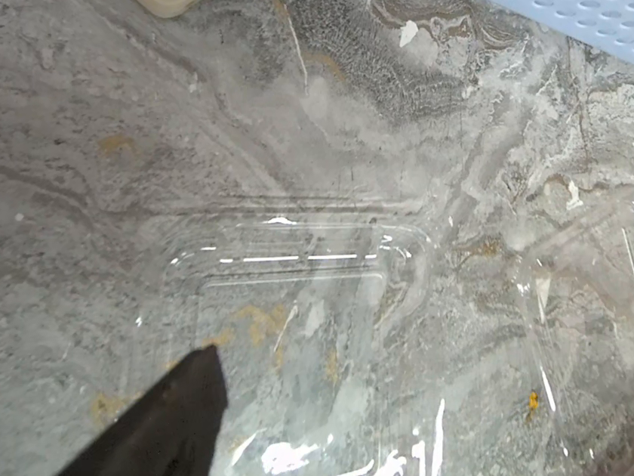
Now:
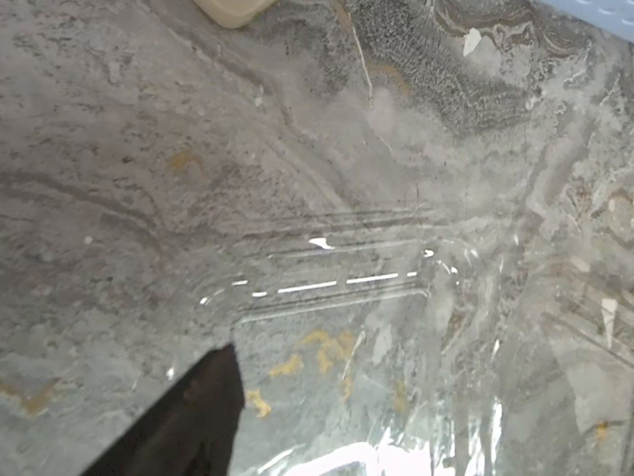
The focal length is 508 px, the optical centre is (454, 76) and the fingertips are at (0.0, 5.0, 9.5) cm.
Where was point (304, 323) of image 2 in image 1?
[236, 298]
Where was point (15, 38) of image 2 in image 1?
out of view
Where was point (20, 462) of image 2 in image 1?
out of view
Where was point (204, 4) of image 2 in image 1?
out of view
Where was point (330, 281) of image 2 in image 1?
[263, 258]
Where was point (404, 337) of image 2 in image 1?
[336, 312]
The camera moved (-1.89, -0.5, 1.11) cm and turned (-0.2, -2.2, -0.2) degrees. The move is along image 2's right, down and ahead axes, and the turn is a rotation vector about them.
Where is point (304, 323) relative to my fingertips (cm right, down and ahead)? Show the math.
Match in image 1: (236, 298)
Lens distortion: small
Without the rotation = (236, 298) rotated by (0.2, 2.2, 0.2) degrees = (258, 292)
Parallax in x = 258 − 304 = -46 px
Pixels from centre = 258 − 454 = -196 px
Depth = (focal length × move right − pixels from centre × move ahead) ÷ parallax = (508 × (-1.89) − (-196) × 1.11) ÷ (-46) = (-960.12 − (-217.56)) ÷ (-46) = -742.56 ÷ (-46) = 16.1 cm
Right of the camera ≈ -4.7 cm
Down from the camera ≈ 7.3 cm
From the fingertips = (right, down, depth) − fingertips = (-4.7, 7.3, 16.1) − (0.0, 5.0, 9.5) = (-4.7, 2.3, 6.6) cm
Between the fingers? no
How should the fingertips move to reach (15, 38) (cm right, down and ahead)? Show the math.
Match in image 1: out of view, so can't triangulate
Depth by eye ≈ 13.5 cm
Right of the camera = (x − centre x) × depth ÷ focal length = (15 − 454) × 13.5 ÷ 508 = -11.7 cm
Down from the camera = (y − centre y) × depth ÷ focal length = (38 − 76) × 13.5 ÷ 508 = -1.0 cm
From the fingertips = (right, down, depth) − fingertips = (-11.7, -1.0, 13.5) − (0.0, 5.0, 9.5) = (-11.7, -6.0, 4.0) cm
Between the fingers? no
